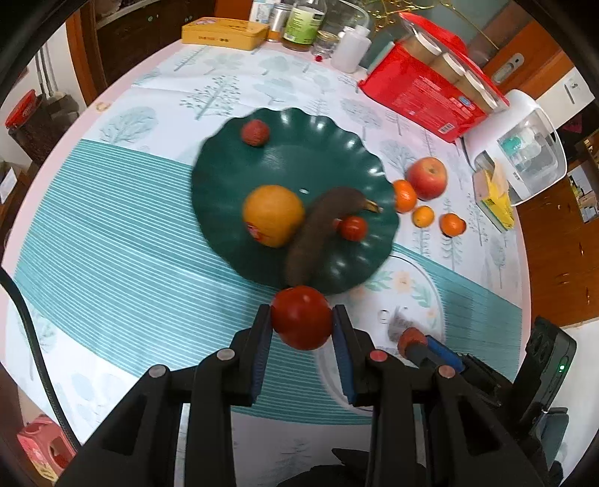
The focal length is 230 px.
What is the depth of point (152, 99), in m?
0.240
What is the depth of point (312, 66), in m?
0.372
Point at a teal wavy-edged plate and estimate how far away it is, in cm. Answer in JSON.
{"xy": [309, 154], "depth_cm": 27.6}
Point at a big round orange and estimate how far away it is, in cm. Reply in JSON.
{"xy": [406, 196], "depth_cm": 26.9}
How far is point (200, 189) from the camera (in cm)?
20.3
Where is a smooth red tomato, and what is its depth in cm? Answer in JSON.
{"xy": [300, 311], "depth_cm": 11.1}
